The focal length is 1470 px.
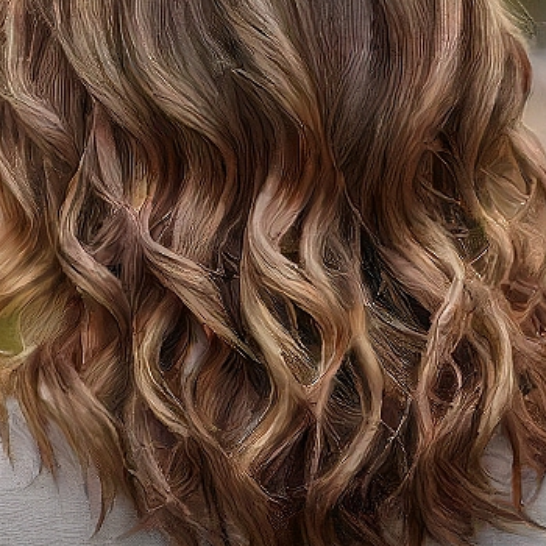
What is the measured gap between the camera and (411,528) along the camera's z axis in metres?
1.32

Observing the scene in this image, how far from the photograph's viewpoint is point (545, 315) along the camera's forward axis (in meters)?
1.52

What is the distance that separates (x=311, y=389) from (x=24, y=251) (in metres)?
0.32

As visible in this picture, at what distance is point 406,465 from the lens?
1.34 m

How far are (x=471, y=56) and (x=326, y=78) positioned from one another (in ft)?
0.53

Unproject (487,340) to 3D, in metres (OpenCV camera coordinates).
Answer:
(0.20, 0.06, 1.38)

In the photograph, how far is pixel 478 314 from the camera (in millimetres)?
1377

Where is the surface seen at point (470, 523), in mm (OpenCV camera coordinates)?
(177, 224, 1331)

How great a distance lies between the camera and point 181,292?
130 cm

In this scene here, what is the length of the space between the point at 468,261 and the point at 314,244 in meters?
0.18

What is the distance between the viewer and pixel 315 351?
1.35 metres

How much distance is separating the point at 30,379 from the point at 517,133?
59 cm

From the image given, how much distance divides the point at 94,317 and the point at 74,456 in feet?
0.44

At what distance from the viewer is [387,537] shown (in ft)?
4.36

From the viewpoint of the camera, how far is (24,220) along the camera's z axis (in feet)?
4.62

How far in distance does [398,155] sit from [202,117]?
0.19 meters

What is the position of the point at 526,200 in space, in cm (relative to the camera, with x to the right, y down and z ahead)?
(27, -8, 157)

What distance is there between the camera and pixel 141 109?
1.32 metres
